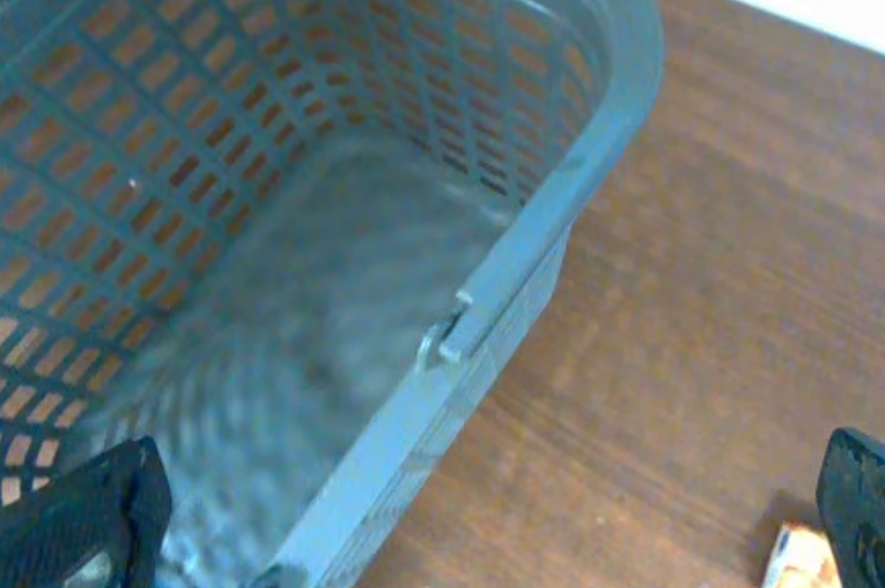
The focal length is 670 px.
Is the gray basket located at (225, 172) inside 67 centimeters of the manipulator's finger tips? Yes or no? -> yes
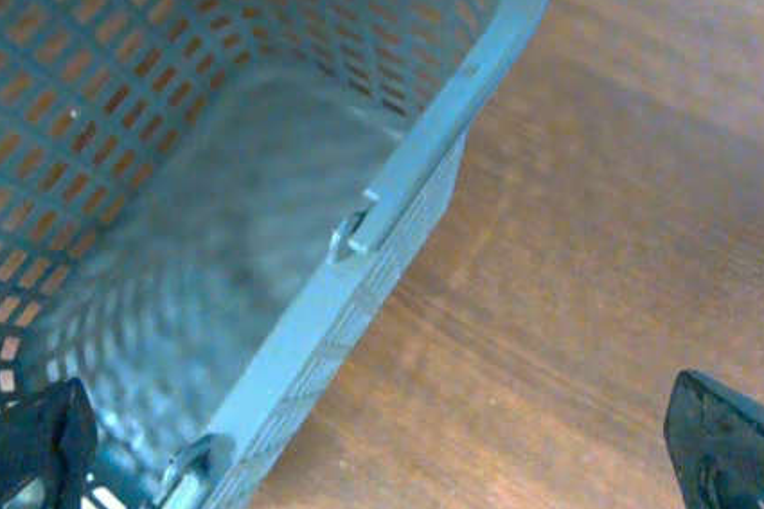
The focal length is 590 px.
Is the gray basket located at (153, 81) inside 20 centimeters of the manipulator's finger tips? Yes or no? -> no
